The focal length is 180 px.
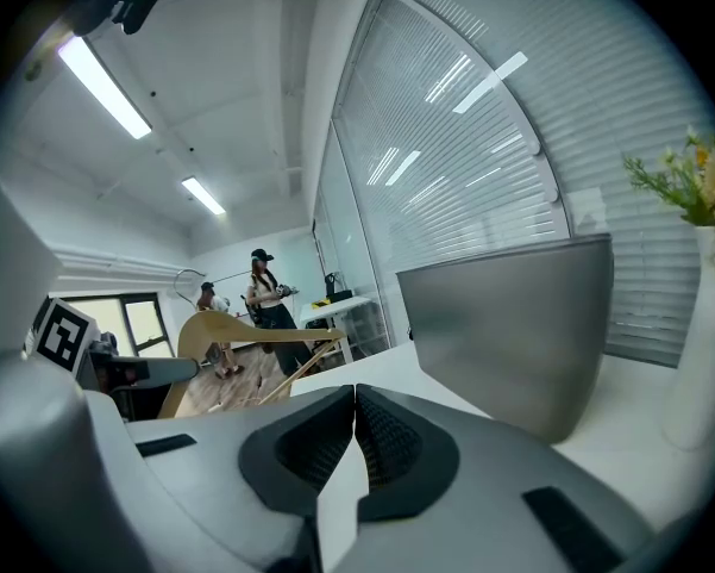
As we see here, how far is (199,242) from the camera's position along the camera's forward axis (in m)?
3.50

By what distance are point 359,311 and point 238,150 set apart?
3258 mm

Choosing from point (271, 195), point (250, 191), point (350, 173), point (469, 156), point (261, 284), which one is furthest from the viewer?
point (271, 195)

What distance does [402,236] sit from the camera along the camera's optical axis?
866mm

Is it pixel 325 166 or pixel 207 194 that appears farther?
pixel 207 194

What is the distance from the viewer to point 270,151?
8.621 ft

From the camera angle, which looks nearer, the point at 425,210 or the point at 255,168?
the point at 425,210

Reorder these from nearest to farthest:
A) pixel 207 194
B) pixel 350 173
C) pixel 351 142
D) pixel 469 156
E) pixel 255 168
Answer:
1. pixel 469 156
2. pixel 351 142
3. pixel 350 173
4. pixel 207 194
5. pixel 255 168

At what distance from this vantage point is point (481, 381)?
0.21m

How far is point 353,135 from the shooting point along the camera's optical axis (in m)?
1.02

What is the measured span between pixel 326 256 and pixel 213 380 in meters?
2.96

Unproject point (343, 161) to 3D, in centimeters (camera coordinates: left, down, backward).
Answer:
(11.4, -100.8, -128.2)

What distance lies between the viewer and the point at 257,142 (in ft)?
7.49

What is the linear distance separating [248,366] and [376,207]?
3178mm

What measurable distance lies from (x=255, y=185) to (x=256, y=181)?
115mm

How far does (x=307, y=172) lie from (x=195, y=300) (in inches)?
146.58

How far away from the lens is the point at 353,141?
104.3cm

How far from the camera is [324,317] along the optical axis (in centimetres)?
134.2

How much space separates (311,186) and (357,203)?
215.1 cm

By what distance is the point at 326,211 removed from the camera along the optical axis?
2353 mm

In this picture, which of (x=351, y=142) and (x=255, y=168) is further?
(x=255, y=168)

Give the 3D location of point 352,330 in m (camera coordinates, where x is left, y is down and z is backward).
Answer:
(0.069, 0.640, -2.548)

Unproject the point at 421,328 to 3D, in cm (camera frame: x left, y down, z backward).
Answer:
(-12.6, 8.2, -33.6)
